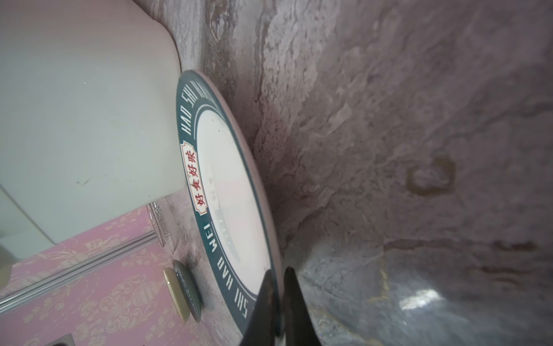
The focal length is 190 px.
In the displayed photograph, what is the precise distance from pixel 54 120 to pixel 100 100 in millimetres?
29

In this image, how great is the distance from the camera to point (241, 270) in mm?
174

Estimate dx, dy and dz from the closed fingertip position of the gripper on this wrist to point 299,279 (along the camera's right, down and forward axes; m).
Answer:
(0.015, 0.019, 0.036)

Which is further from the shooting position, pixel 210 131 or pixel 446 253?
pixel 210 131

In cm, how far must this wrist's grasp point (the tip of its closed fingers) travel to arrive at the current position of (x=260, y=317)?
3.0

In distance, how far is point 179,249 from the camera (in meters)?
0.50

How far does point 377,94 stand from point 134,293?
109.1cm

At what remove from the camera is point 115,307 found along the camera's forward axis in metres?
0.76

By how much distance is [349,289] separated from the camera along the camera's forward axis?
0.10 m

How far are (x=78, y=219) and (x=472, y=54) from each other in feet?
0.94

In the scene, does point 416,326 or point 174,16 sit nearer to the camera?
point 416,326

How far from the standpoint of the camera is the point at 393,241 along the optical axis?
7.6 cm

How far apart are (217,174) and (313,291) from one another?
0.11 m

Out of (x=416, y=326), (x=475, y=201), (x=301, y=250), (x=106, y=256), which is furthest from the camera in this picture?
(x=106, y=256)

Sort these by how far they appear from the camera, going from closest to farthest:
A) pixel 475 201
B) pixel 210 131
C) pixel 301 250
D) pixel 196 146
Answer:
1. pixel 475 201
2. pixel 301 250
3. pixel 210 131
4. pixel 196 146

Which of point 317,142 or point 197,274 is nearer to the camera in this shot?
point 317,142

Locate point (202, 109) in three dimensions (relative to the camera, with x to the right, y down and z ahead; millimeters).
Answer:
(-55, -40, 140)

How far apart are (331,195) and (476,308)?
0.06m

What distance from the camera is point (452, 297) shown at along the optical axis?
0.07 meters

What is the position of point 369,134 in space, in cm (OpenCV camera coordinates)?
(3.4, -1.2, 7.2)

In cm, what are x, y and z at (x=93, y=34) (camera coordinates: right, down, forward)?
(-13.0, -8.8, 13.6)

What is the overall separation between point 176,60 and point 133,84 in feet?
0.14

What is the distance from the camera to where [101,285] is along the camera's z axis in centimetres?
78.2

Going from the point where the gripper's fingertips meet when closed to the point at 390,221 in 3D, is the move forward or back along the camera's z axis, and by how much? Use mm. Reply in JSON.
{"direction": "back", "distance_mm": 20}

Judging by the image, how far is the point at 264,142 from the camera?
118 millimetres

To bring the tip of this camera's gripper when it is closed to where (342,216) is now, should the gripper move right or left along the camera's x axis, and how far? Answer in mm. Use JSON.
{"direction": "right", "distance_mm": 31}

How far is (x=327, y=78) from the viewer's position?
0.08 metres
